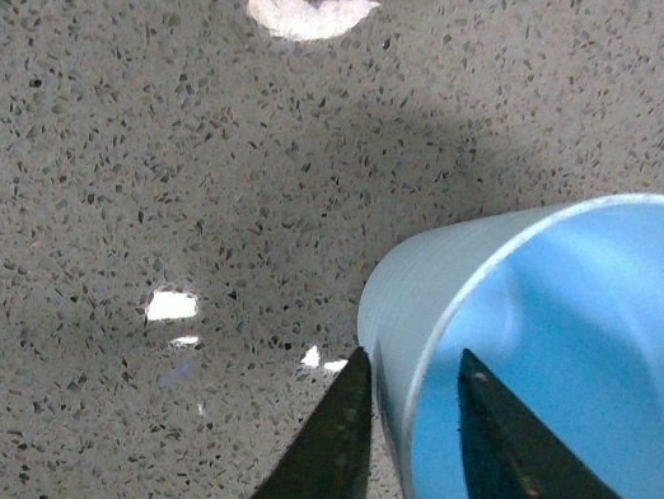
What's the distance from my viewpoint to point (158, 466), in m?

The range from the camera to point (158, 466) is 0.148m.

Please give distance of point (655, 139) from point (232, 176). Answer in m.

The distance separating point (655, 139) and point (232, 176) is roughly 0.144m.

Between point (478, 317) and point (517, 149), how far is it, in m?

distance from point (517, 149) to point (478, 317) is roughly 0.056m

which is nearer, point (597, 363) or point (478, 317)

When point (597, 363) and point (478, 317) are compared by distance to the camera, the closer is point (597, 363).

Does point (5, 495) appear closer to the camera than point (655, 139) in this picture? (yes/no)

yes

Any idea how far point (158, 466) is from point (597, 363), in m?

The 3D distance between point (158, 466) and point (597, 363) comes to 0.127m.

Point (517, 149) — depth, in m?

The distance from the camera to point (517, 149) is 0.162m.

